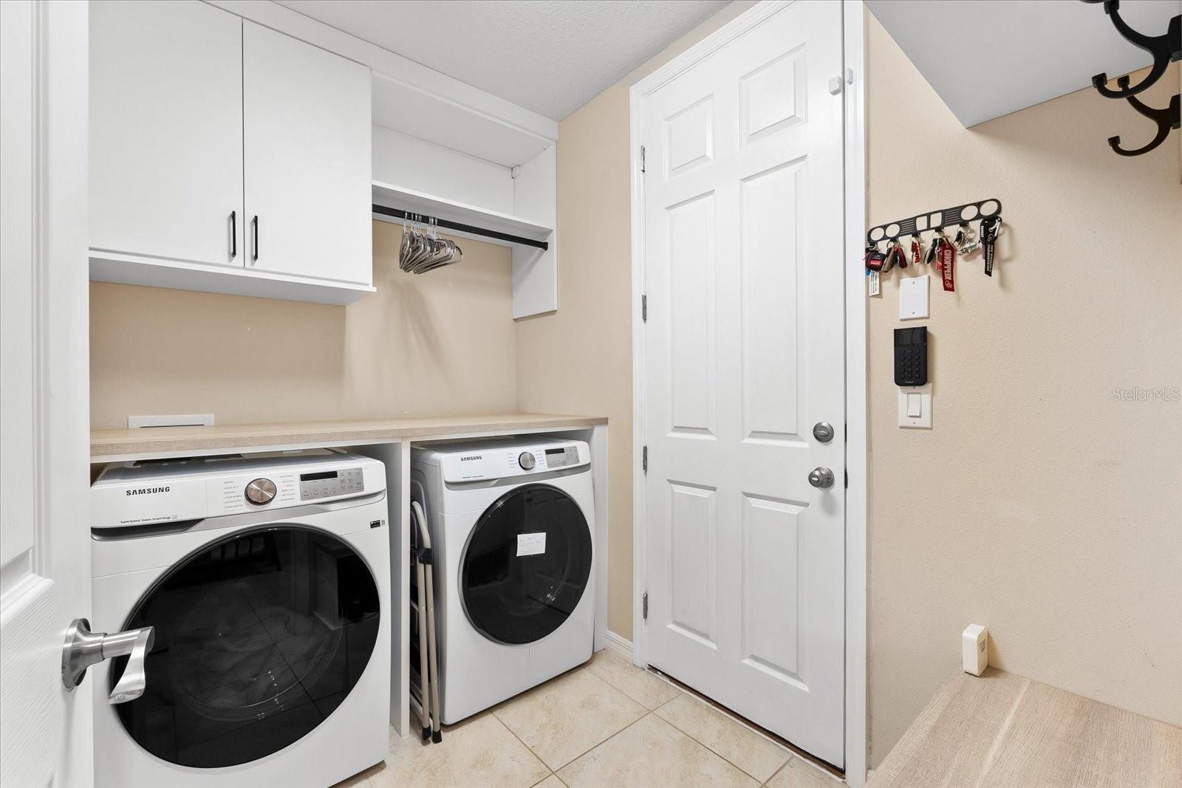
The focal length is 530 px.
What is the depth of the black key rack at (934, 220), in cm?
134.2
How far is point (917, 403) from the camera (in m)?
1.392
